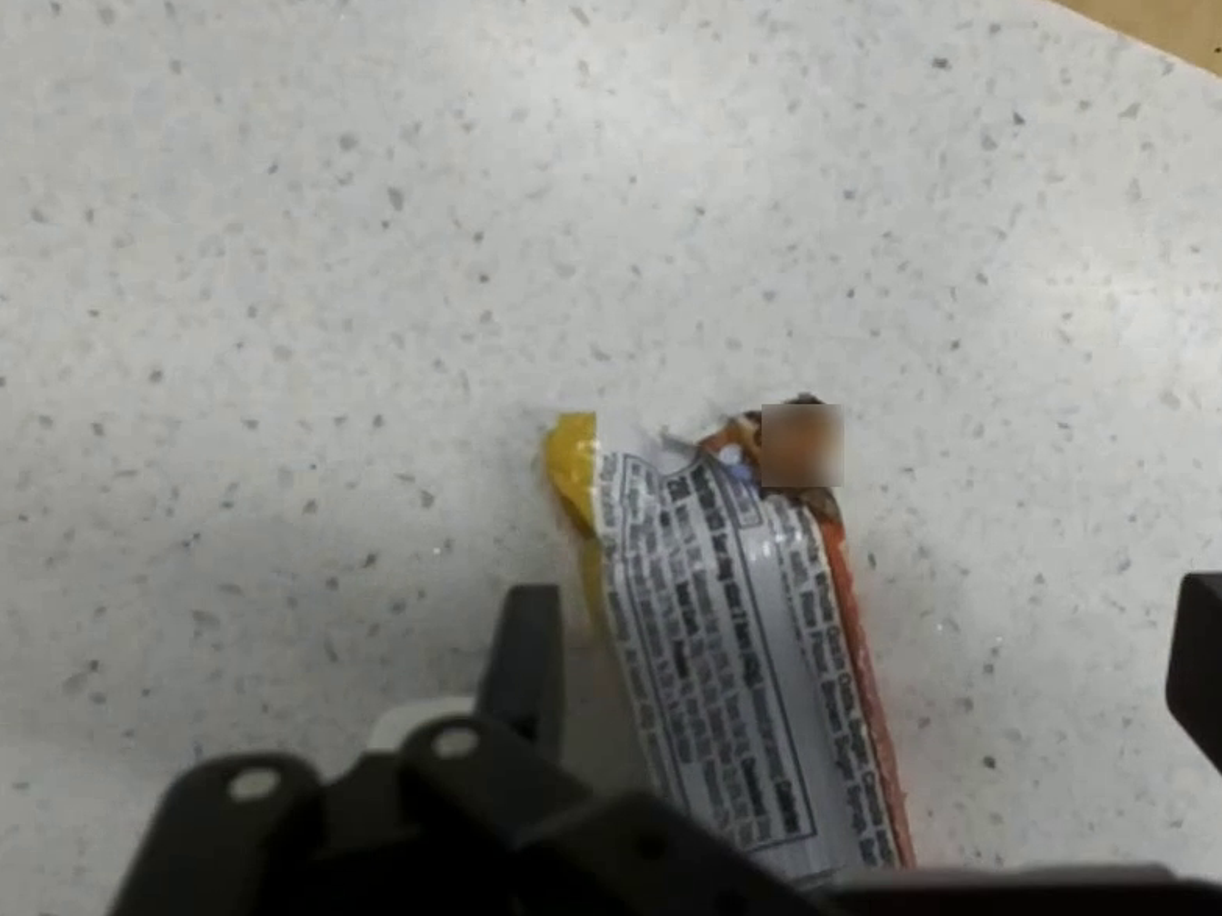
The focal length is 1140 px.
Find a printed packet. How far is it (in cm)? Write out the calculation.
Location: (735, 651)
Endpoints: (617, 660), (859, 620)
Span in pixels = √((859 − 617)² + (660 − 620)²) = 245 px
True span ≈ 3.8 cm
Distance from the camera = focal length × true span ÷ span in pixels = 1140 × 3.8 ÷ 245 = 17.7 cm
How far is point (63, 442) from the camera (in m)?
0.196
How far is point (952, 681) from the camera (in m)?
0.206
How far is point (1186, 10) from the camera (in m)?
0.347
